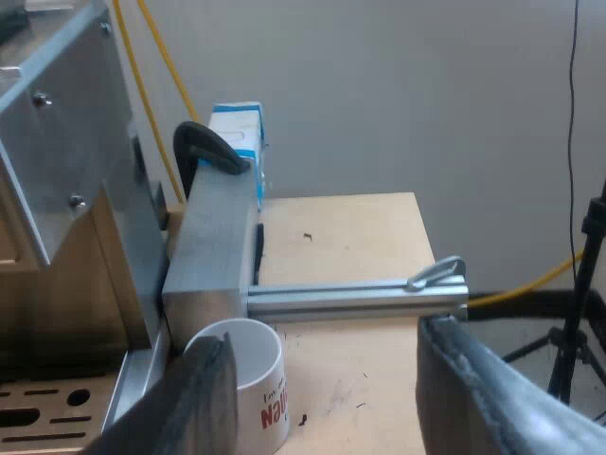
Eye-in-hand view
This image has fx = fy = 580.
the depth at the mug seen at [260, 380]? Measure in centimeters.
44.3 centimeters

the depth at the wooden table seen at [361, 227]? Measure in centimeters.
77.2 centimeters

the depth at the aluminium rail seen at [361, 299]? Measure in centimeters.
61.3 centimeters

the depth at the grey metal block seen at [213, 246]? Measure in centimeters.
62.0 centimeters

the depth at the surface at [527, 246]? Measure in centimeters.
151.1 centimeters

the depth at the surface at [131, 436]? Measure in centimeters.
8.1 centimeters

